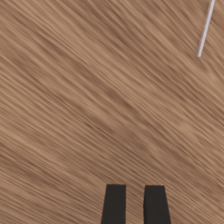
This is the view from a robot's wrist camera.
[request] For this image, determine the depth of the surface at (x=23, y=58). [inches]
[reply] 7.6
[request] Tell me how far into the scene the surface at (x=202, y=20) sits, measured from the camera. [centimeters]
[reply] 17.1
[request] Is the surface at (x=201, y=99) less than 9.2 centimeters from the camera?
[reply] no
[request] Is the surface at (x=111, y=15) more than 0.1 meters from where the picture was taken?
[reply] yes
